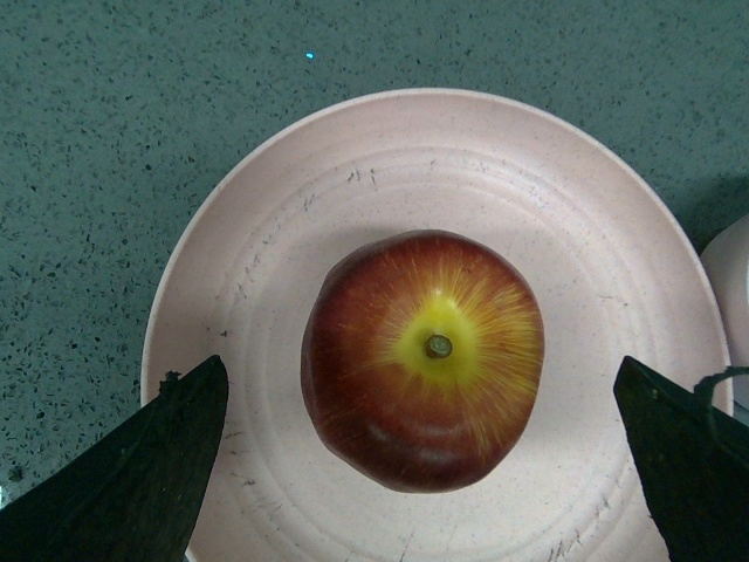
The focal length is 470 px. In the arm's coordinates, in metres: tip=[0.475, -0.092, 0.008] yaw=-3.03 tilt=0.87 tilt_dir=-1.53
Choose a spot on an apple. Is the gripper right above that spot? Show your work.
Apple: at (423, 345)
Spot straight below the gripper: (405, 385)
Offset right in the image ≈ 0.005 m
Offset up in the image ≈ 0.010 m
Image right, in the arm's axes = (cos(yaw), sin(yaw)) = (cos(-3.03), sin(-3.03)) = (-0.994, -0.111)
Image up, in the arm's axes = (-sin(yaw), cos(yaw)) = (0.111, -0.994)
Move = offset right × image right + offset up × image up = 0.005 × (-0.994, -0.111) + 0.010 × (0.111, -0.994) = (-0.004, -0.010) m
Goal = tip + move = (0.475, -0.092) + (-0.004, -0.010) = (0.471, -0.102) m
Distance to move = √((-0.004)² + (-0.010)²) = 0.011 m
Lined up (within 0.02 m)? 0.011 < 0.02, so yes
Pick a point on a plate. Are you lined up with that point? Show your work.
Plate: at (482, 166)
Spot straight below the gripper: (405, 385)
Offset right in the image ≈ 0.045 m
Offset up in the image ≈ 0.106 m
Image right, in the arm's axes = (cos(yaw), sin(yaw)) = (cos(-3.03), sin(-3.03)) = (-0.994, -0.111)
Image up, in the arm's axes = (-sin(yaw), cos(yaw)) = (0.111, -0.994)
Move = offset right × image right + offset up × image up = 0.045 × (-0.994, -0.111) + 0.106 × (0.111, -0.994) = (-0.033, -0.110) m
Goal = tip + move = (0.475, -0.092) + (-0.033, -0.110) = (0.442, -0.202) m
Distance to move = √((-0.033)² + (-0.110)²) = 0.115 m
Lined up (within 0.02 m)? 0.115 ≥ 0.02, so no
